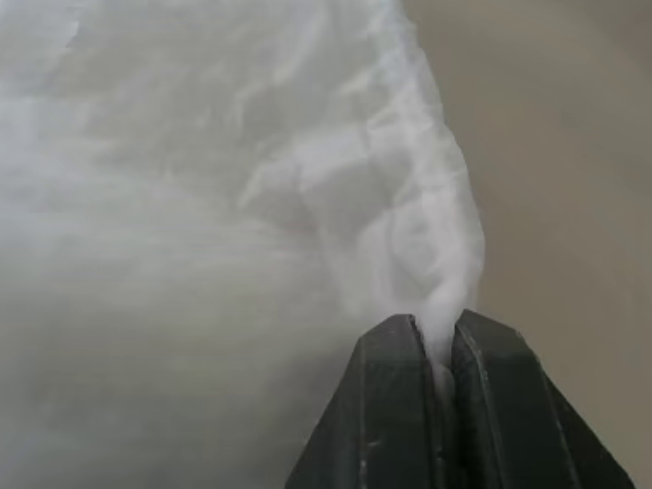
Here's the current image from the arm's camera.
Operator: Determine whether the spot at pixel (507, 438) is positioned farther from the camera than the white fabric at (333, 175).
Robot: Nope
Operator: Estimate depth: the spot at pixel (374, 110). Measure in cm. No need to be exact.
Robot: 14 centimeters
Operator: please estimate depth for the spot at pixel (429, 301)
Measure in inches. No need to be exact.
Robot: 4 inches
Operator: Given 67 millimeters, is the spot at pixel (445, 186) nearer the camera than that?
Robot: Nope
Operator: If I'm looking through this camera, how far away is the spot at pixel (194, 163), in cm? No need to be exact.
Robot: 12 centimeters
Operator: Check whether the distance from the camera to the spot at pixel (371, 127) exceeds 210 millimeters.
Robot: Nope
